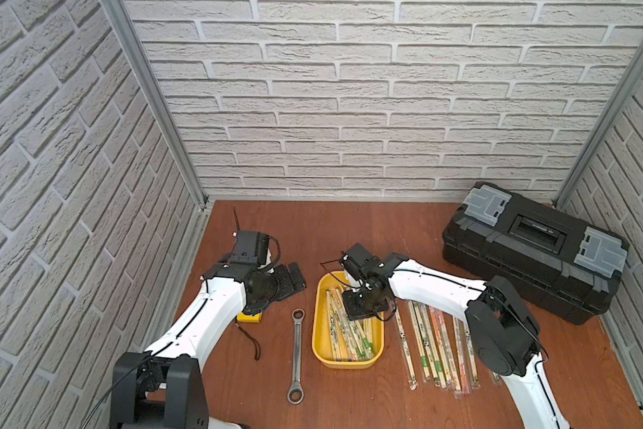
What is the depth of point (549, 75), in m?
0.950
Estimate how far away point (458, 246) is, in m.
0.983
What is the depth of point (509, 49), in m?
0.904
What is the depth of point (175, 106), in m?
1.011
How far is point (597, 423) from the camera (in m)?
0.820
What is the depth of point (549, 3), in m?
0.821
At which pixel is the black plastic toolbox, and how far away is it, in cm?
(573, 268), 86.0 cm
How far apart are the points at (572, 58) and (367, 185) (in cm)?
64.5
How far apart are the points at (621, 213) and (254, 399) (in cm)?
101.9
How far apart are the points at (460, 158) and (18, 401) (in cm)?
113.5
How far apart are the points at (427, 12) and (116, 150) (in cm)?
75.5
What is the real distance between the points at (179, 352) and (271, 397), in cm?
44.7
